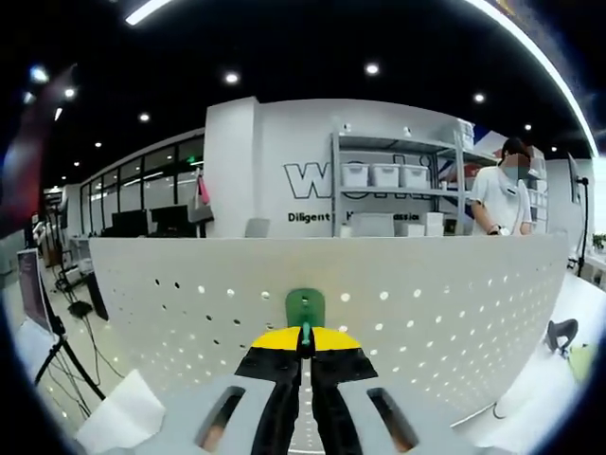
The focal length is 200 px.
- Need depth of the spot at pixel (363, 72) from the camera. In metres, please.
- roughly 1.869 metres
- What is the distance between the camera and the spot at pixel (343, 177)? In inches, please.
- roughly 76.3 inches
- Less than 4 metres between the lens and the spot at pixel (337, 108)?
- yes
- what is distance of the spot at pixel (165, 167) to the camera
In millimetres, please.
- roughly 3001 millimetres
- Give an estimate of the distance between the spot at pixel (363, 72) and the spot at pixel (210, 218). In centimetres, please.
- roughly 269.5 centimetres
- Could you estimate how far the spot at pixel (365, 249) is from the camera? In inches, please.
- roughly 4.6 inches
